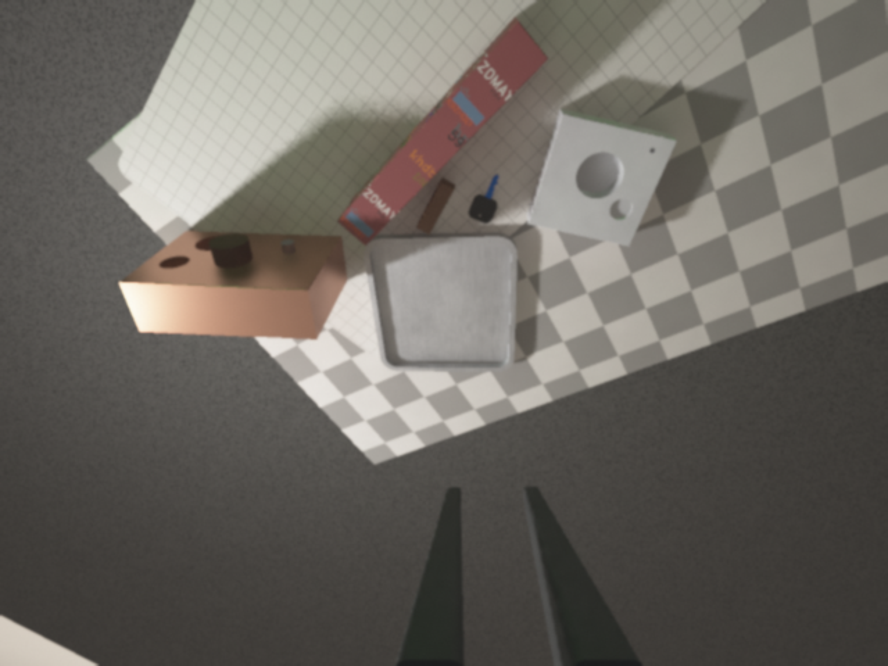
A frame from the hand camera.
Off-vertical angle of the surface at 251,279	0°
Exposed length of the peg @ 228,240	0.8 inches
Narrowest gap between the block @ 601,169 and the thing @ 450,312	1.2 inches
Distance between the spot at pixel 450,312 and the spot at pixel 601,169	9.0 inches
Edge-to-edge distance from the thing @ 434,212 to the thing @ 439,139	0.7 inches
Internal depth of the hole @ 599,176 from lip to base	0.7 inches
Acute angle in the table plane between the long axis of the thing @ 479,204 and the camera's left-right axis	70°
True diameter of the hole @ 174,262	1.1 inches
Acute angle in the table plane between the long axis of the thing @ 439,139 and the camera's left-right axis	46°
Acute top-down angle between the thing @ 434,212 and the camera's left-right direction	62°
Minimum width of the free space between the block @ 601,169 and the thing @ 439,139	1.9 inches
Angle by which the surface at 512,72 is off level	0°
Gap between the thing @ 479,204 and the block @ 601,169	1.3 inches
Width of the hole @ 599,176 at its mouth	1.7 inches
